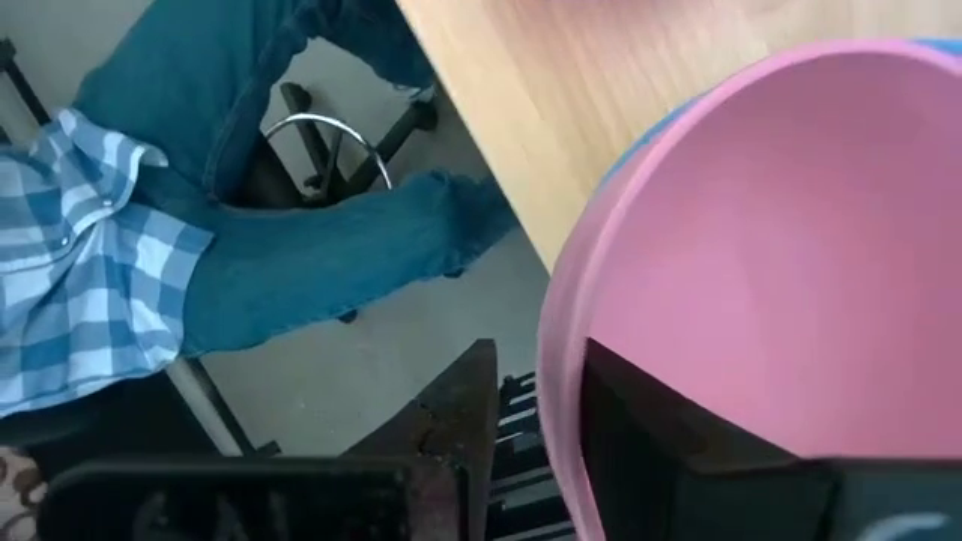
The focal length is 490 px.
Query: Operator check: the pink bowl at (782, 257) left or right of TCP?
Result: It's right for the pink bowl at (782, 257).
Query: Still short of the pink bowl at (782, 257) after the jaws advance 0.09 m straight ahead?
Result: No.
